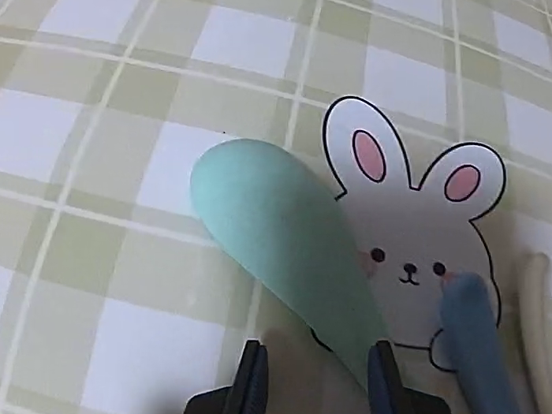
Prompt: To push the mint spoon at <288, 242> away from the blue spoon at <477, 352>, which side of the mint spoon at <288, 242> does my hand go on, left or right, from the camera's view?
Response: right

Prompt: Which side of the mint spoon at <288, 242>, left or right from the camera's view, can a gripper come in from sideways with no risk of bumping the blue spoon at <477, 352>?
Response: left

